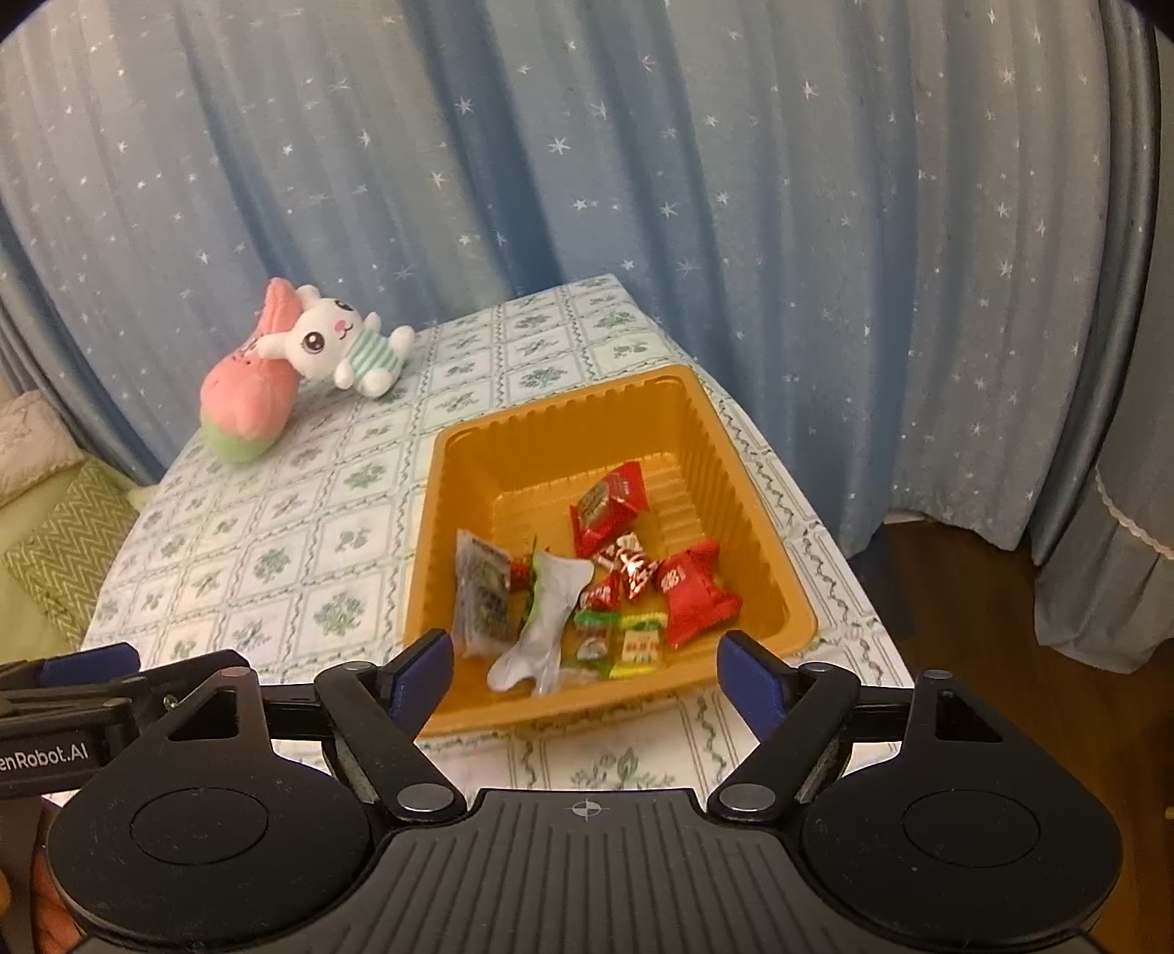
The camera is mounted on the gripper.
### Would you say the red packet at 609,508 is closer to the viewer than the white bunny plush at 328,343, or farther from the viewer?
closer

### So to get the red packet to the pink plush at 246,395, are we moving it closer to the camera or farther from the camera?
farther

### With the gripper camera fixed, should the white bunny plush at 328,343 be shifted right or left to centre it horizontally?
right

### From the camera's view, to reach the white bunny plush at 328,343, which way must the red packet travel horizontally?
left

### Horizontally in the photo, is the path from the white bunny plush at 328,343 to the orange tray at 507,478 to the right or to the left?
right

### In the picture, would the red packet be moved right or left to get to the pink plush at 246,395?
left

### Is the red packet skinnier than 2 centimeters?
no

